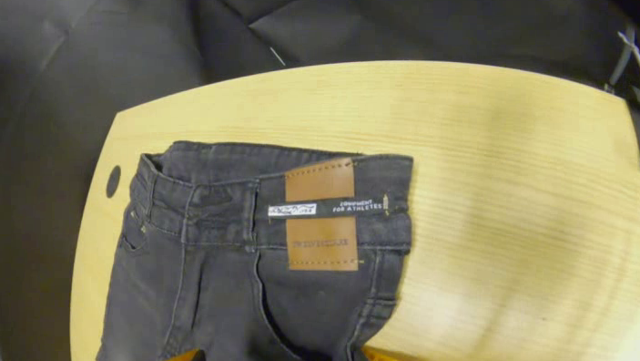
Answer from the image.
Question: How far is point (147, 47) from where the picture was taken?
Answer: Approx. 18.3 inches.

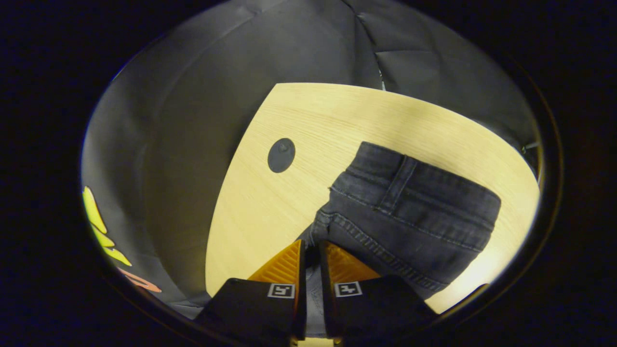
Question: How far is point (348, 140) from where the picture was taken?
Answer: Approx. 6.6 inches.

